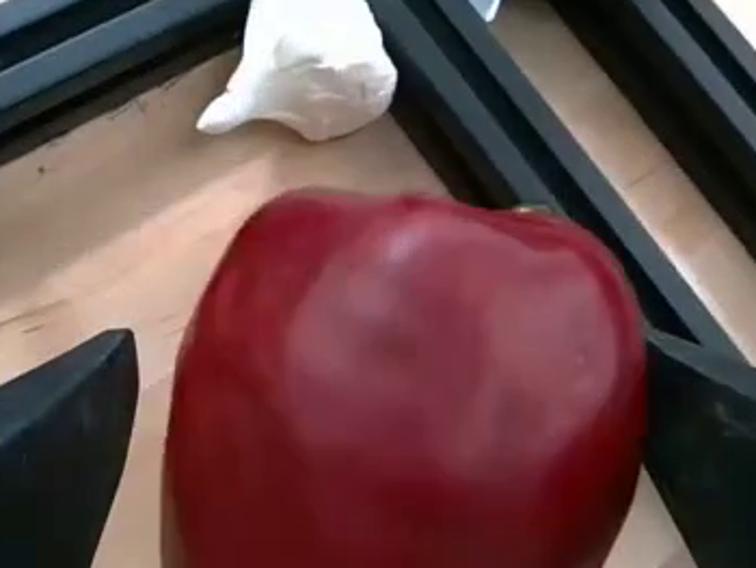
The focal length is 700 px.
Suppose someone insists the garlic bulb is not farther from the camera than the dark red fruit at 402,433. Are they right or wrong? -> Wrong
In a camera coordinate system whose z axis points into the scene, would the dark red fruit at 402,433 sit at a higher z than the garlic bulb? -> No
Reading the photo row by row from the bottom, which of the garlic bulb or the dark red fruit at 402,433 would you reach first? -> The dark red fruit
